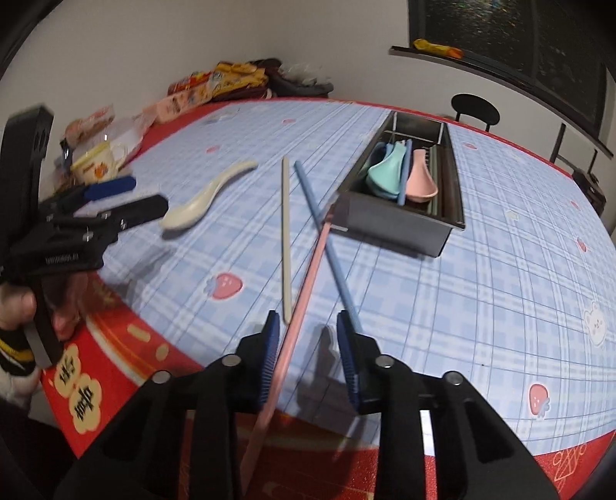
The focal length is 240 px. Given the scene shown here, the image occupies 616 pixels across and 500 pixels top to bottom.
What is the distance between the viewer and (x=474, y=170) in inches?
10.46

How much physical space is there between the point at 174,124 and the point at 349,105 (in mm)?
516

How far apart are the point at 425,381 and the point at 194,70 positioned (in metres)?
1.207

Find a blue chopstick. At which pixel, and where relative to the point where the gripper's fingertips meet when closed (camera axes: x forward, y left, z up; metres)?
[335,265], offset (0.043, -0.020, 0.030)

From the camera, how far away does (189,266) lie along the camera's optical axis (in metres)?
0.185

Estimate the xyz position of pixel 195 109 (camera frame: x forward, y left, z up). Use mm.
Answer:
(664, 399, 529)

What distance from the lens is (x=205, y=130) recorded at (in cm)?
44.2

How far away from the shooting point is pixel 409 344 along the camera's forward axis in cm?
13.0

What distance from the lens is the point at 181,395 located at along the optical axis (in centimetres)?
6.3

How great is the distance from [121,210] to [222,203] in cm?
13.2

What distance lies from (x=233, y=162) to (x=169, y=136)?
1.153 feet

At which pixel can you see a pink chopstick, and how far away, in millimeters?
[308, 280], 163 millimeters

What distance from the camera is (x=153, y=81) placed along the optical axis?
0.577 metres

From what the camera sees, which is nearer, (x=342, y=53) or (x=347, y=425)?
(x=347, y=425)

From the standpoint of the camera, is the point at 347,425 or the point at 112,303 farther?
the point at 112,303

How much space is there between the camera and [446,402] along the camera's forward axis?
0.183 feet

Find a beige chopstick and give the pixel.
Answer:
(285, 238)

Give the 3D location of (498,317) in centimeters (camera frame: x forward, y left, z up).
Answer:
(13.0, -14.3, -4.6)

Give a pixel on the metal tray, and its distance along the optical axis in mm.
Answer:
[397, 226], 168 mm

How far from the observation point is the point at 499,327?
12.4 cm

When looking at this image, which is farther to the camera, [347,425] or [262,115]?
[262,115]
